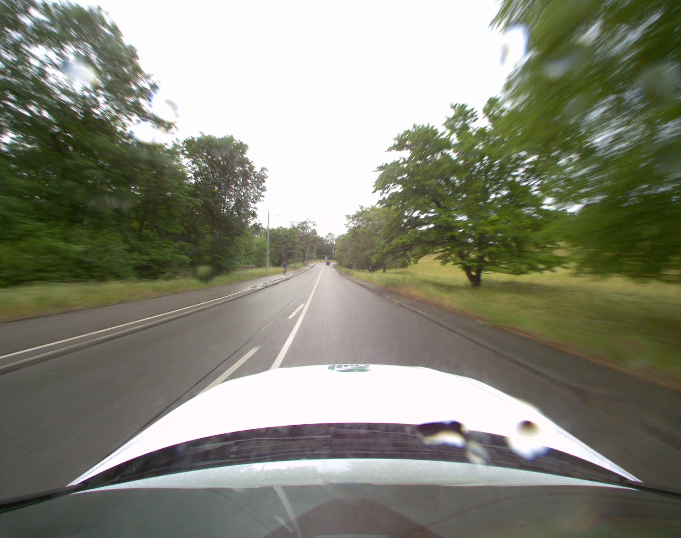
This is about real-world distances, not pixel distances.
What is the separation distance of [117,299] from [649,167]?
585 inches

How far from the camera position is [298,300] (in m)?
12.0

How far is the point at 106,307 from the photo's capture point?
28.0 ft

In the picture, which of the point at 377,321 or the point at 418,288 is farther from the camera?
the point at 418,288

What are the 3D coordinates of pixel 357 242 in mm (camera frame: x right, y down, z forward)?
(2341, -4561, 47110)

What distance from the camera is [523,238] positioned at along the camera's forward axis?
43.7ft

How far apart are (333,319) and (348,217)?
42.2 meters

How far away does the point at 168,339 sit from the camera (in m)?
5.62

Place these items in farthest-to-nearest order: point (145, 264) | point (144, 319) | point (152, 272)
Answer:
point (152, 272), point (145, 264), point (144, 319)

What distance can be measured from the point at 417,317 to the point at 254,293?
1110 cm

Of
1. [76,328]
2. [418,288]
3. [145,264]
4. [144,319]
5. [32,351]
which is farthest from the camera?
[145,264]

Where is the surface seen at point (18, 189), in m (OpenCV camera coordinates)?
(-13.93, -3.27, 10.86)

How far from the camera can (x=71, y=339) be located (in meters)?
5.32

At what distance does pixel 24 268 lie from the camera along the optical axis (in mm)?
9971

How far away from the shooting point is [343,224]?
168 feet

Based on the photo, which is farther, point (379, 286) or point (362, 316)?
point (379, 286)

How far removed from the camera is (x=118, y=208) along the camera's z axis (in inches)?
561

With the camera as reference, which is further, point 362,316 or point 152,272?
point 152,272

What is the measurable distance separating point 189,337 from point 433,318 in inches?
242

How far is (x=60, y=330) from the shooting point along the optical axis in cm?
579

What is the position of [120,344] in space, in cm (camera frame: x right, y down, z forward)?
(-472, 160, 534)

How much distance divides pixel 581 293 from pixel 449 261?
29.8ft

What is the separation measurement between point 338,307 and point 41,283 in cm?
1062
